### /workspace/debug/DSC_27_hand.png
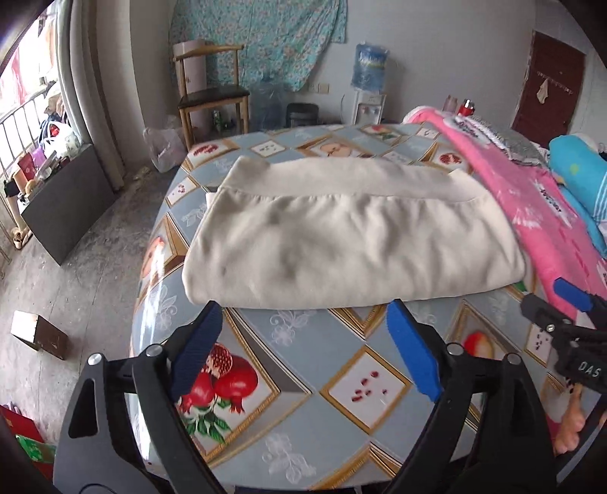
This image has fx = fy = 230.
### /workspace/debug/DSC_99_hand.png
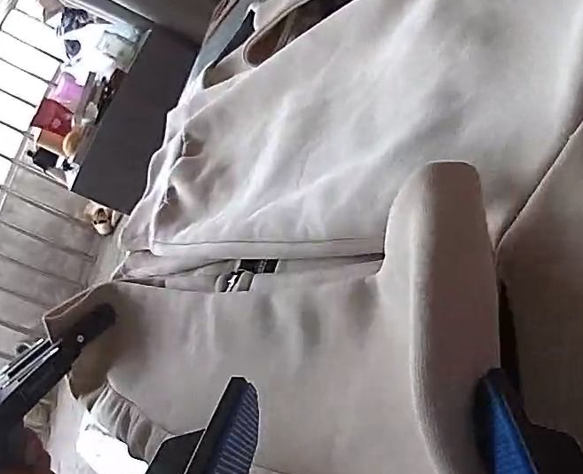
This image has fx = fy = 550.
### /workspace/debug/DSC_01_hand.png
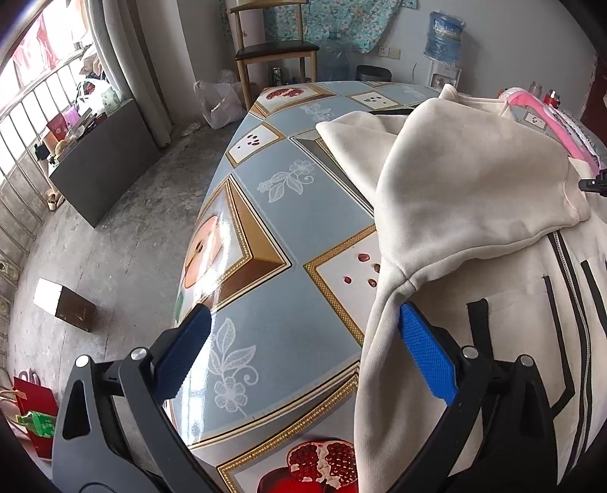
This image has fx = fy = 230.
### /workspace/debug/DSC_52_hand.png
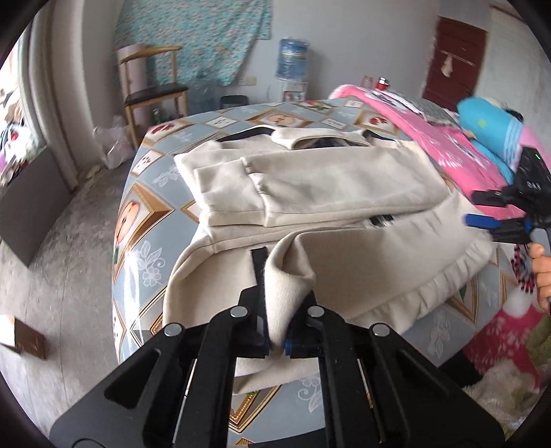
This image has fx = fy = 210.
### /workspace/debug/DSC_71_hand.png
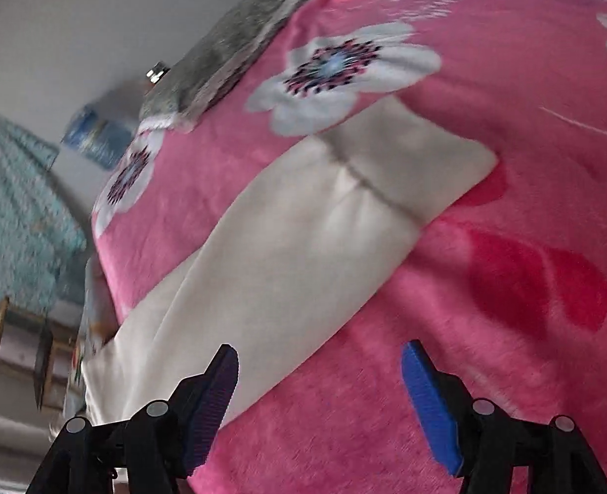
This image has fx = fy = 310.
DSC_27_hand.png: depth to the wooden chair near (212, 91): 111.7 centimetres
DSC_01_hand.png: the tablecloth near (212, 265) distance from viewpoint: 16.9 centimetres
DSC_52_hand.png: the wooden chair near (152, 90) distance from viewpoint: 100.4 centimetres
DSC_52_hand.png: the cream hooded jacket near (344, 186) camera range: 29.2 centimetres
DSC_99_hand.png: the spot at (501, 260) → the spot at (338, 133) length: 14.9 centimetres
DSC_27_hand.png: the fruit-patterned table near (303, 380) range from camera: 18.9 centimetres
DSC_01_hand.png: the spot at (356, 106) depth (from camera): 29.1 centimetres
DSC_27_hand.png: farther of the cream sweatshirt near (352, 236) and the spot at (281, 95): the spot at (281, 95)
